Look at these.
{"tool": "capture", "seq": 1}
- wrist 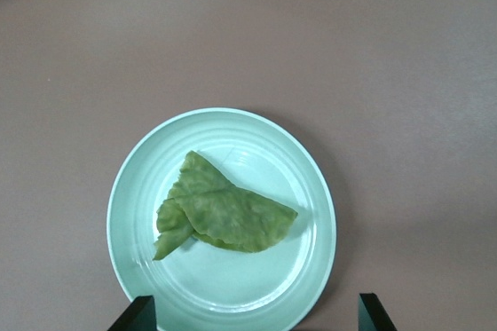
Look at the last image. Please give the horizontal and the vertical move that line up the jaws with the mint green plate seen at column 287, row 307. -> 0.7 inches right; 2.3 inches down
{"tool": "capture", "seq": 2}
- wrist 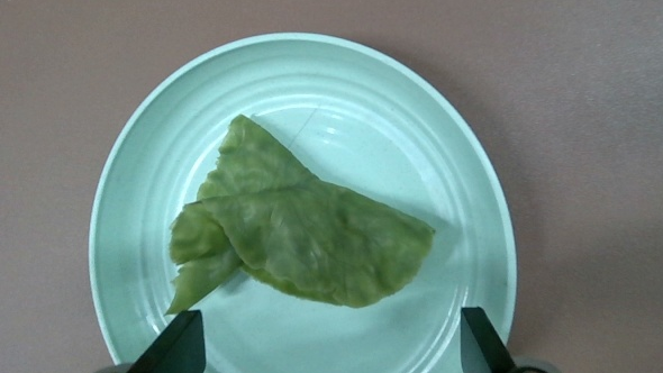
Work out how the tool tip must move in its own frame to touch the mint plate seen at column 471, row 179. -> 2.2 inches right; 1.9 inches up; 0.7 inches forward
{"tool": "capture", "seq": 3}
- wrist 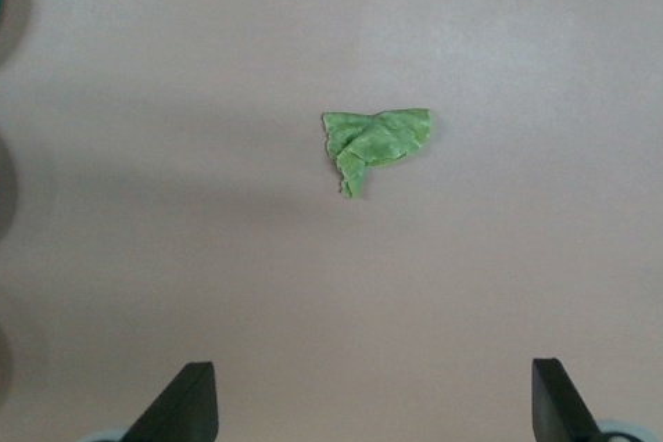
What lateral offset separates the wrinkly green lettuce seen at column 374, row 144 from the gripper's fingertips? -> 1.0 inches left
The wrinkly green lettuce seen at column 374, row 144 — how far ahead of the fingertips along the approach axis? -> 15.9 inches
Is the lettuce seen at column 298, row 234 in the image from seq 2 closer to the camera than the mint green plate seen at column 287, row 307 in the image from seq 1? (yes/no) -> Yes
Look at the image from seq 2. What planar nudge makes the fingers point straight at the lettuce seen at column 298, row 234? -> 0.6 inches left; 1.1 inches up
